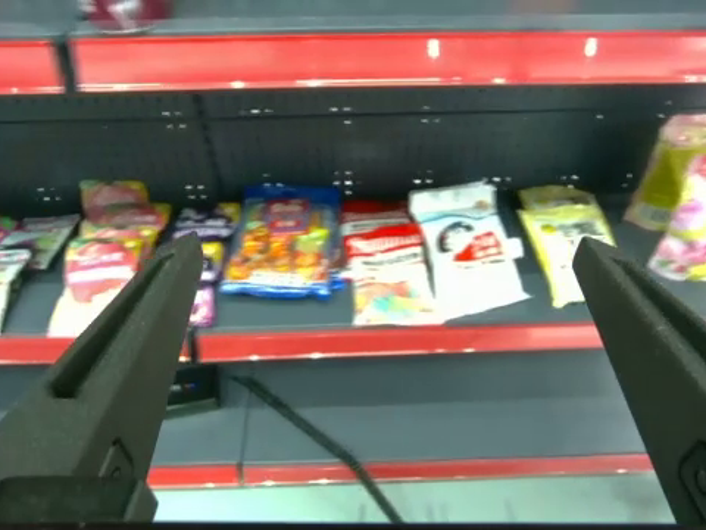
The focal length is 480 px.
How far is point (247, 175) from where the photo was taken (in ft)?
2.711

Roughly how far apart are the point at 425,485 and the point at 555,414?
1.016 feet

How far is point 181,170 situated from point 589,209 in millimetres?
689

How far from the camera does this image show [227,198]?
2.811 ft

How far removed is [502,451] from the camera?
954 mm

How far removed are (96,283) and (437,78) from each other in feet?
1.859

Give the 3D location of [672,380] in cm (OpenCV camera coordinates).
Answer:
(5.9, 2.1, 8.9)

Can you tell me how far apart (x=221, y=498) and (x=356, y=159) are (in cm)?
70.1

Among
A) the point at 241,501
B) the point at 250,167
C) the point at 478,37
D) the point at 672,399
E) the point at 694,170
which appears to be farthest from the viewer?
the point at 241,501

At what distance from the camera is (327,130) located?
0.772m

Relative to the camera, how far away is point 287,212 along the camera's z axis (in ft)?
2.566

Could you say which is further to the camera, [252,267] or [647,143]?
[647,143]

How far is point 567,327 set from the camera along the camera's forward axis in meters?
0.685

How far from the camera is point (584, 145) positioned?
814 millimetres

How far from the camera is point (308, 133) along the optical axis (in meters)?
0.773

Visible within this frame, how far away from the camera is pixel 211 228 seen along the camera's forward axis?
0.788m

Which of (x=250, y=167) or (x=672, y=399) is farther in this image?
(x=250, y=167)

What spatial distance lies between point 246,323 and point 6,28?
41.6 centimetres

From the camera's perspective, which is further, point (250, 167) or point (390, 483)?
point (390, 483)

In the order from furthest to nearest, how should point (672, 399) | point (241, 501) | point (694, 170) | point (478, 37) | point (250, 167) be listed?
1. point (241, 501)
2. point (250, 167)
3. point (694, 170)
4. point (478, 37)
5. point (672, 399)

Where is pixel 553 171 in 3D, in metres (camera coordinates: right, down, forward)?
(0.352, -0.164, 0.851)

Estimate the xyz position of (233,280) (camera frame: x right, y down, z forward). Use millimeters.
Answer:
(-173, 23, 695)

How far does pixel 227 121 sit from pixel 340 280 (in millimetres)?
304
